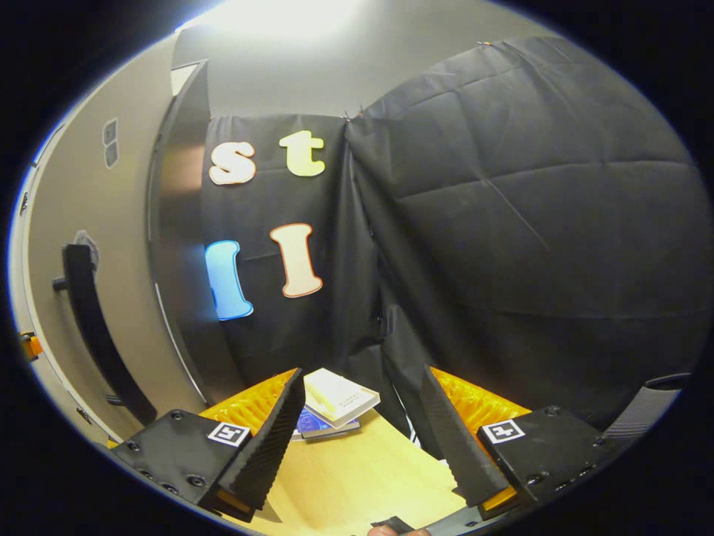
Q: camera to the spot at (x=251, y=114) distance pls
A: 24.4 cm
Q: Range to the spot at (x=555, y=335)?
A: 13.2 cm
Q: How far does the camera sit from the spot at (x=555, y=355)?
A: 13.2 cm
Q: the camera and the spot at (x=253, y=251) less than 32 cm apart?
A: yes
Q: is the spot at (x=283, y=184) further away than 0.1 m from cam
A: yes
